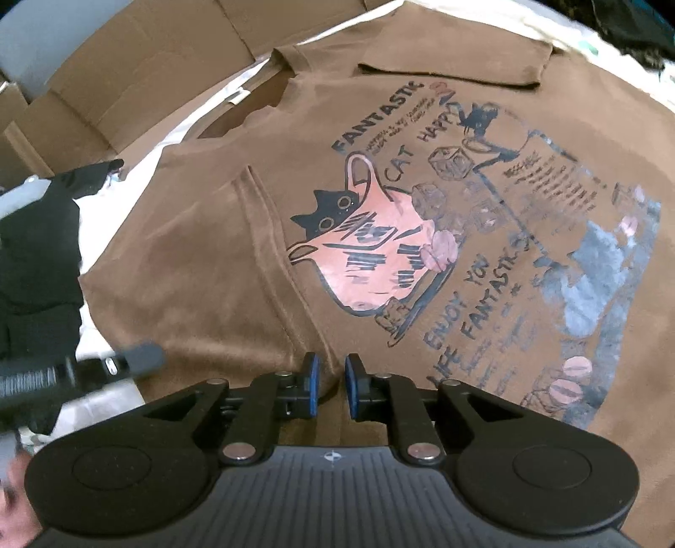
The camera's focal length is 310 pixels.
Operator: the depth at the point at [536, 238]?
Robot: From where the picture was taken, the point at [536, 238] is about 15.6 cm away.
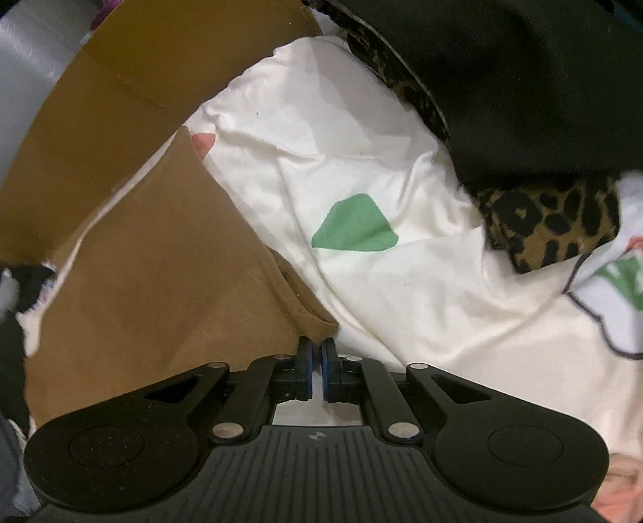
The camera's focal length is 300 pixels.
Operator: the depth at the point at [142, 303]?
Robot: From where the picture was taken, the point at [142, 303] is about 24.0 cm away.
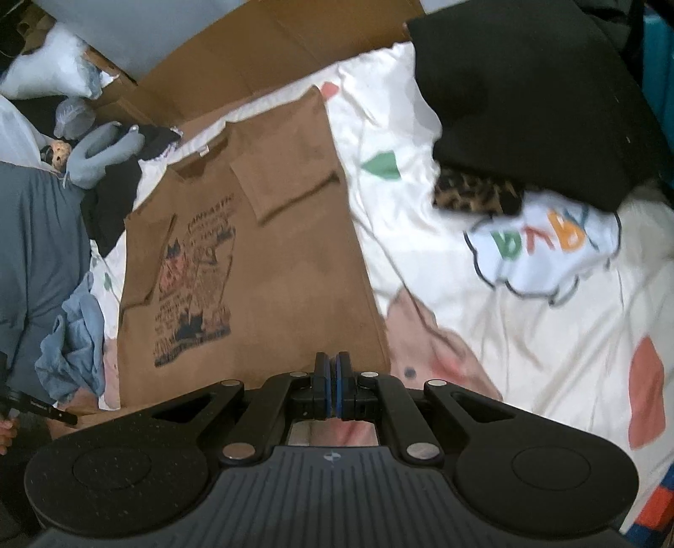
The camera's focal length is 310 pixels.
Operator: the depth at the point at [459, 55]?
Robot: From where the picture was taken, the point at [459, 55] is about 22.9 cm away.
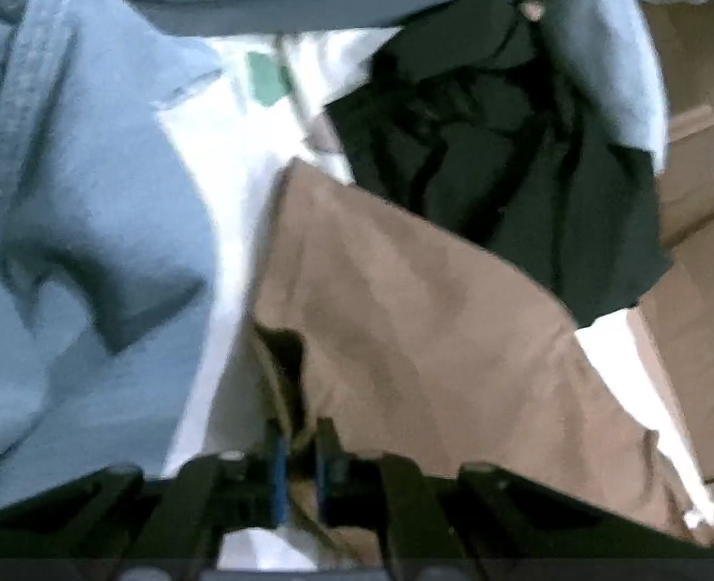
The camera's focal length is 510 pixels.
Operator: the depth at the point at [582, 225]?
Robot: From where the picture was taken, the point at [582, 225] is about 31.3 cm away.
